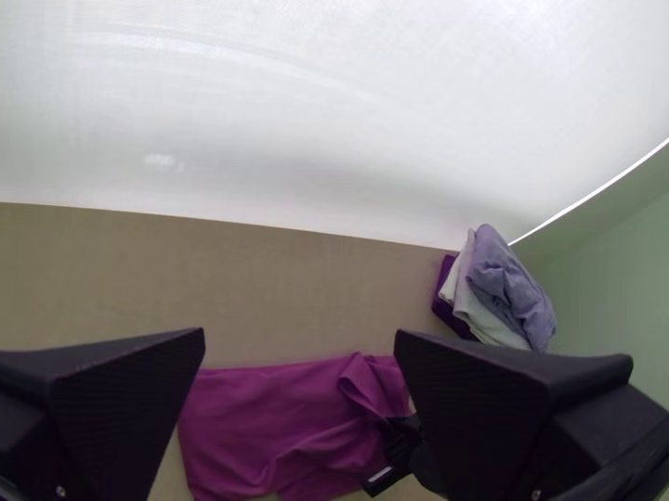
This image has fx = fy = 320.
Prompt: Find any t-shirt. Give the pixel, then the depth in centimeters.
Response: (x=265, y=417), 34.5 centimeters

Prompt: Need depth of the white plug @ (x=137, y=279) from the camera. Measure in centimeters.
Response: Not visible

